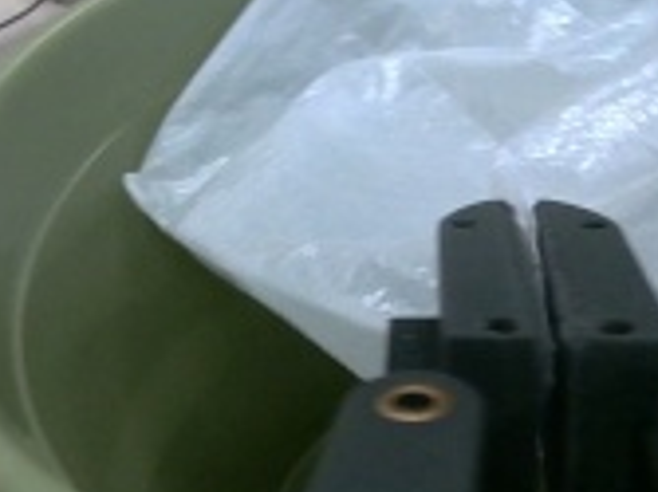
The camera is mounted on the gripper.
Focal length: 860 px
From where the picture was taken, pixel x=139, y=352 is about 23.6 cm away.
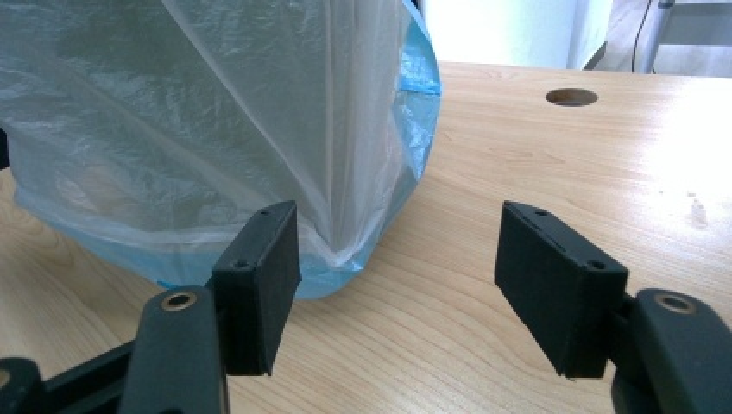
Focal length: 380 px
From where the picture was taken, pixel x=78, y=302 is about 25.5 cm away.
